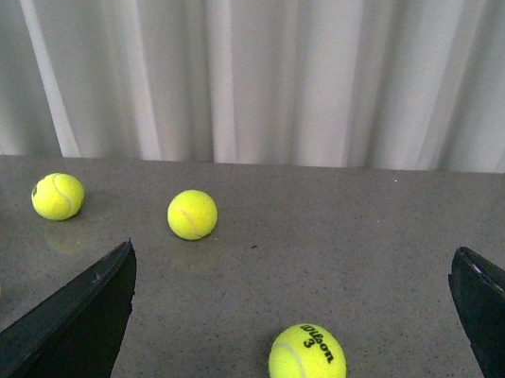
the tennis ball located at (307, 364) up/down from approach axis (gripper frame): Down by 22.2 centimeters.
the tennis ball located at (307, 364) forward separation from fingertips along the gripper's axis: 11.1 centimeters.
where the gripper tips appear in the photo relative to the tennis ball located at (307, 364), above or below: Above.
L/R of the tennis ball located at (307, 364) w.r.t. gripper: Right.
